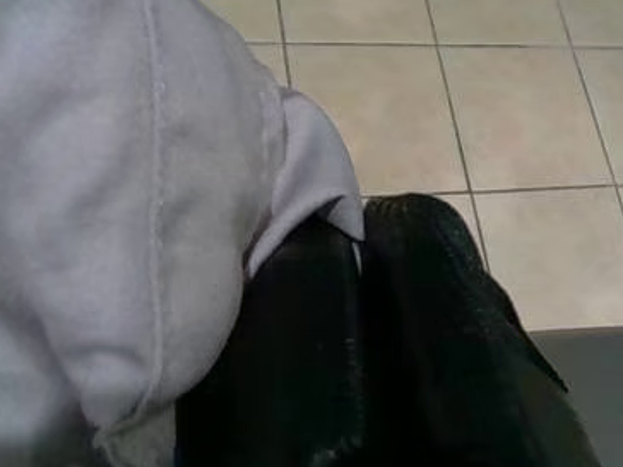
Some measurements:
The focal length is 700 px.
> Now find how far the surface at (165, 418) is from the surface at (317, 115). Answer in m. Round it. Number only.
0.04
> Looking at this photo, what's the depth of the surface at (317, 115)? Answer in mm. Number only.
85
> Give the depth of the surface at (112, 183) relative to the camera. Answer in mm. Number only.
61
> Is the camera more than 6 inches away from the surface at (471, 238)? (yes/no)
no
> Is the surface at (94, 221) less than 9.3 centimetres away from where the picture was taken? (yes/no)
yes
